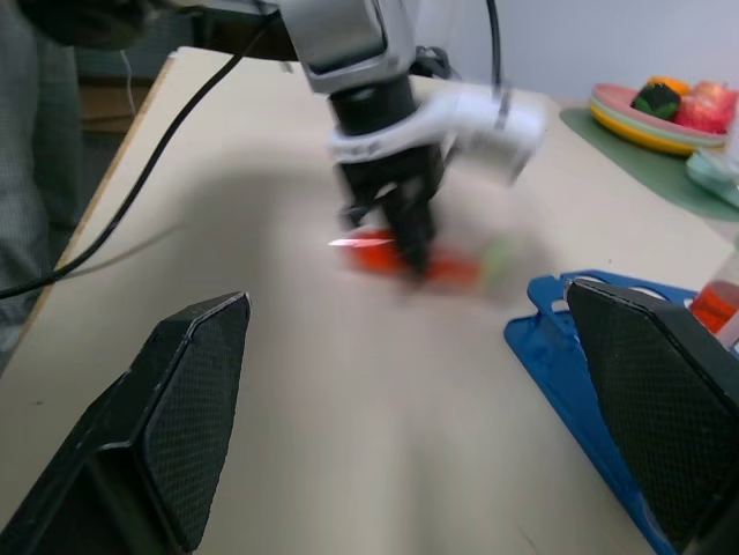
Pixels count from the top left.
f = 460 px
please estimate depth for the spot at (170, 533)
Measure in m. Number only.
0.063

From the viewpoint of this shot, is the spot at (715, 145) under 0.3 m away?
No

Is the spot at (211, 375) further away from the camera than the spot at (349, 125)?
No

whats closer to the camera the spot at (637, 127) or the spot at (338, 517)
spot at (338, 517)

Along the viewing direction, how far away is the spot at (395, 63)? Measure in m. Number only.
0.232

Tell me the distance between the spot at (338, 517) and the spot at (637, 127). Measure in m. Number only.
0.642

